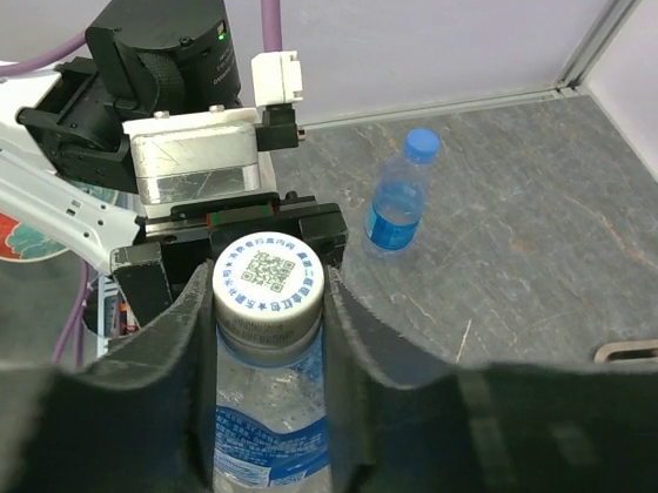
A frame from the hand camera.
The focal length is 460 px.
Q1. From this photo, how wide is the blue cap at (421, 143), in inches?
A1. Best guess: 1.3 in.

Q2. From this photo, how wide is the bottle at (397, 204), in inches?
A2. Best guess: 2.2 in.

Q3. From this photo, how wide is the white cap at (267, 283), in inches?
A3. Best guess: 1.1 in.

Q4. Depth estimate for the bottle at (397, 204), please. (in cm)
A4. Roughly 51.1 cm from the viewpoint.

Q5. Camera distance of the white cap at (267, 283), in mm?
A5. Roughly 122 mm from the viewpoint.

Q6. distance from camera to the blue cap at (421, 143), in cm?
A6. 45.1 cm, roughly.

